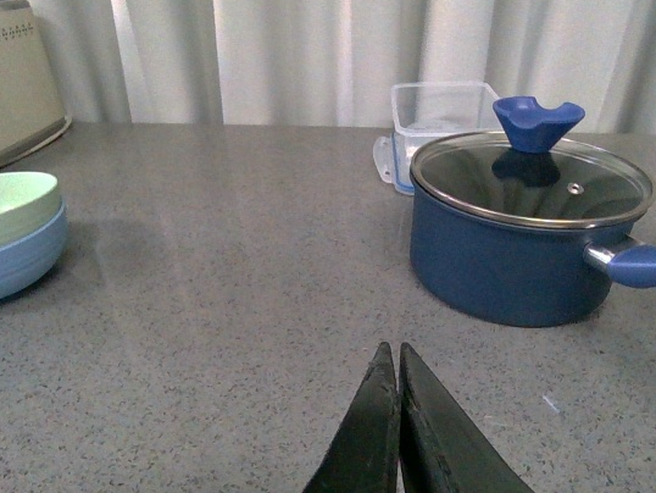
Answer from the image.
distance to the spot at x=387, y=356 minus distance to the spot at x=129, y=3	-58 cm.
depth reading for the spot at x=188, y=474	25 cm.
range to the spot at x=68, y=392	30 cm.
